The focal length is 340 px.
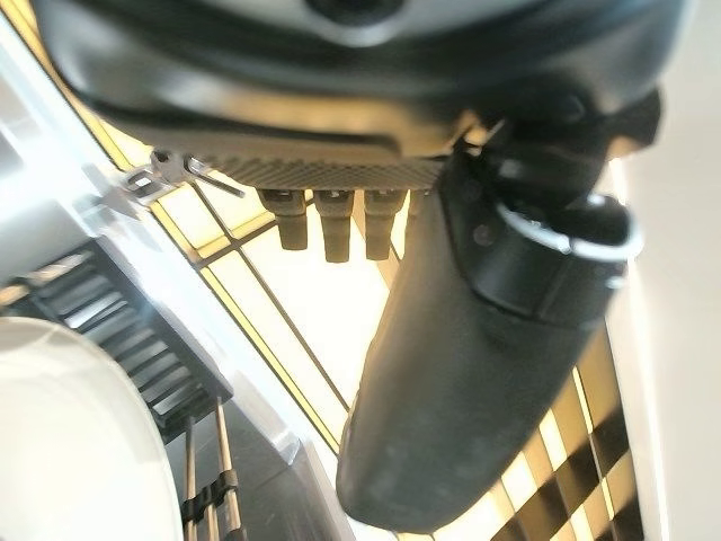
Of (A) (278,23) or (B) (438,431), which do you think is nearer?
(A) (278,23)

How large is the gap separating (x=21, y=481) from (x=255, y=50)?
237 mm

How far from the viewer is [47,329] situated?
0.167 m

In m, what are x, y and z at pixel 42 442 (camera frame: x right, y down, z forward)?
(-0.171, 0.080, 0.172)

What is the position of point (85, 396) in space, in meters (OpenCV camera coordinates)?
(-0.159, 0.060, 0.185)

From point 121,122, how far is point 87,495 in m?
0.227

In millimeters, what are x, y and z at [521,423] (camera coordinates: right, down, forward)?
(25, 24, 59)

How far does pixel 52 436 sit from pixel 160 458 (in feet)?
0.184

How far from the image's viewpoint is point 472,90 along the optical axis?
4.4cm

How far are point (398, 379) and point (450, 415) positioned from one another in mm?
11

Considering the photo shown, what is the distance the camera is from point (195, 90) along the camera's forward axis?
0.148 feet

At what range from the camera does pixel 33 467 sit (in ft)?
0.554

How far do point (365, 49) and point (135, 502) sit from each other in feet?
0.842

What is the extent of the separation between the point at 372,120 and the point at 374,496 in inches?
3.13

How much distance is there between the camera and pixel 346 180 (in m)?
0.080

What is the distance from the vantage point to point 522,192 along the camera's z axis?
51mm

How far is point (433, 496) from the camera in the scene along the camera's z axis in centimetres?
7.3

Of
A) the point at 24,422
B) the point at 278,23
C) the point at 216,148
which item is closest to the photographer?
the point at 278,23

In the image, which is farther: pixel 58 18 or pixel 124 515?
pixel 124 515

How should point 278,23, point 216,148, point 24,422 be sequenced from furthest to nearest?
1. point 24,422
2. point 216,148
3. point 278,23

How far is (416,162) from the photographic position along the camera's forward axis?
0.065 m

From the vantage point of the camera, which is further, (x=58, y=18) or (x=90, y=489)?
(x=90, y=489)

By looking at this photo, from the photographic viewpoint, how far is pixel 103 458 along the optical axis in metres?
0.191
